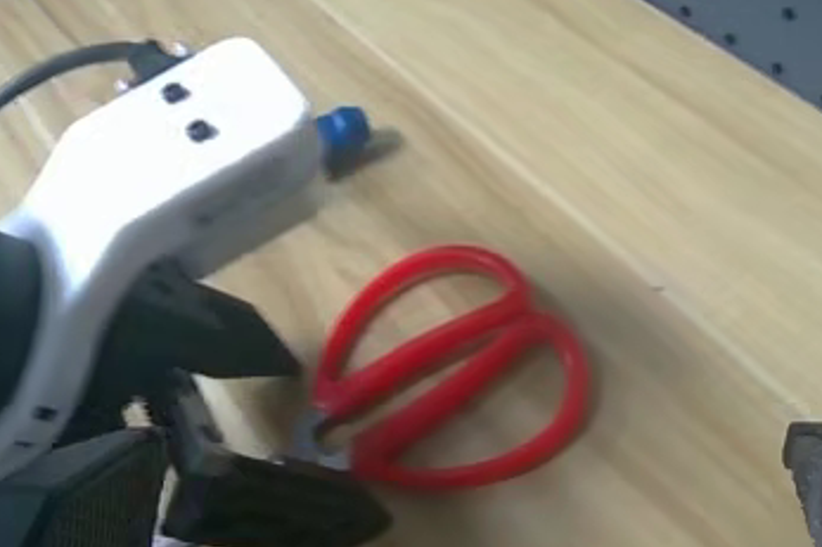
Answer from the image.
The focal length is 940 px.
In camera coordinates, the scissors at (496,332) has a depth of 0.313 meters.
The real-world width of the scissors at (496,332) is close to 0.092 meters.
